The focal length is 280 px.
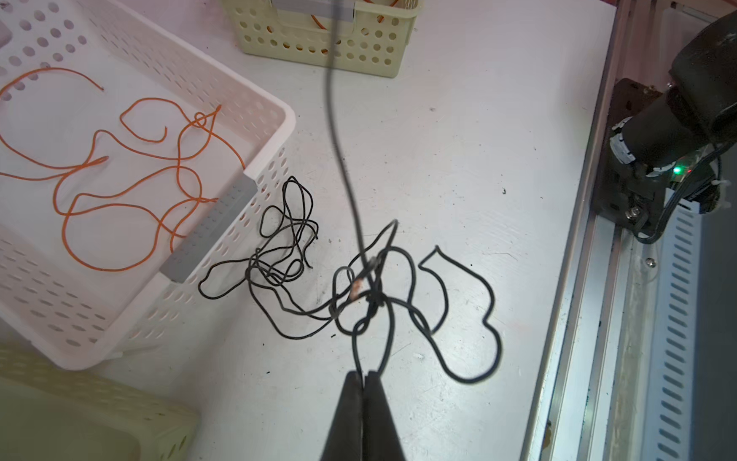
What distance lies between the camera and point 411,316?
263 millimetres

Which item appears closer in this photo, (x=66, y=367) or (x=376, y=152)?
(x=66, y=367)

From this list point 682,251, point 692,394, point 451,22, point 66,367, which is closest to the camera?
point 66,367

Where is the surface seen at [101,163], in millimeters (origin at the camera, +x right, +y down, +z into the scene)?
(-266, -62, 272)

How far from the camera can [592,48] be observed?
40.4 centimetres

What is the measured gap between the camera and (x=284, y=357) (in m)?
0.240

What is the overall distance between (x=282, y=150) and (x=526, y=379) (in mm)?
285

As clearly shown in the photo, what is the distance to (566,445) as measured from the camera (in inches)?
9.59

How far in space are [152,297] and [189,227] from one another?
111mm

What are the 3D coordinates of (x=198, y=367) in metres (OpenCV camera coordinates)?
(-0.141, 0.106, 0.230)

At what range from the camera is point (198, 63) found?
0.238m

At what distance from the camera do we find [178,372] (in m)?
0.227

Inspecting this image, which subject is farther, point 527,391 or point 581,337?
point 581,337

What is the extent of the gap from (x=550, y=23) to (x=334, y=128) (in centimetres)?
35.6

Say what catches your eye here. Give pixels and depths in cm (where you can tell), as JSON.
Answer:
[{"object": "white basket", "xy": [277, 125]}, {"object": "bench", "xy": [479, 111], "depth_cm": 34.7}]

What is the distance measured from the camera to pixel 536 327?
0.895ft

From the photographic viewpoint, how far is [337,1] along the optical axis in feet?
0.869

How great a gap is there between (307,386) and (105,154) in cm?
29.1
